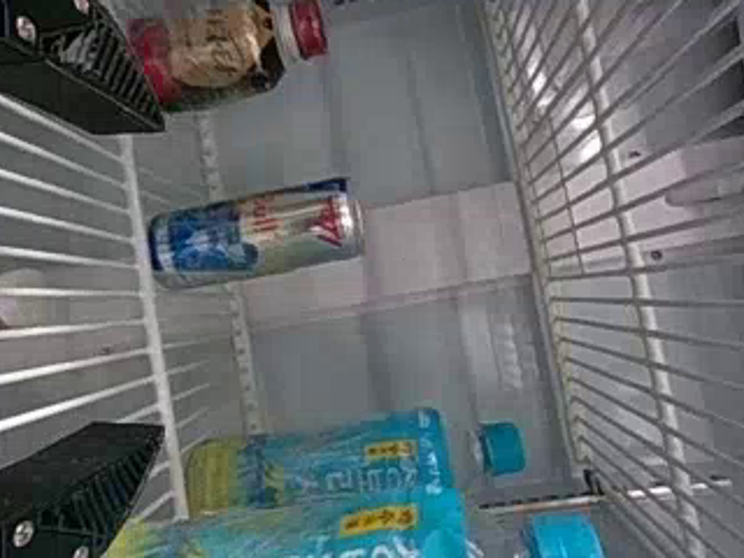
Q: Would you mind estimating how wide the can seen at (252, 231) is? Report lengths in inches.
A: about 1.9 inches
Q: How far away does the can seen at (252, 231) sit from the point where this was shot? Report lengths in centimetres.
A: about 30.3 centimetres
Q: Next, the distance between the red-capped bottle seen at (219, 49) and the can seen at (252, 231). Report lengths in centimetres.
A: about 12.4 centimetres
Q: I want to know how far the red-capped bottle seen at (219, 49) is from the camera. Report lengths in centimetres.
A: about 32.5 centimetres
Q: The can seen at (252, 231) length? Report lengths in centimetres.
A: about 13.2 centimetres
